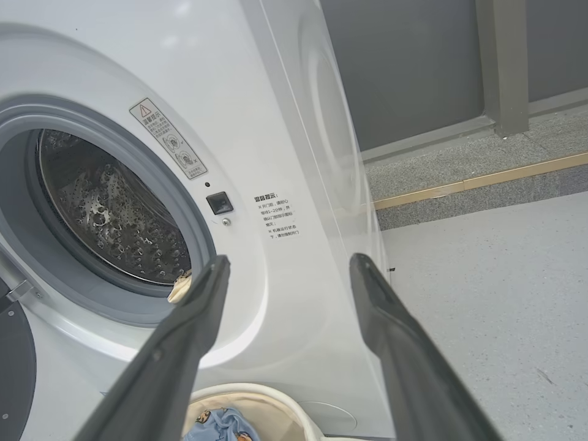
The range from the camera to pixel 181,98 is 0.255 meters.
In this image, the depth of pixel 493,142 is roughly 1.077 meters.
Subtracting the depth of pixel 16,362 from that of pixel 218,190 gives -0.133 meters.
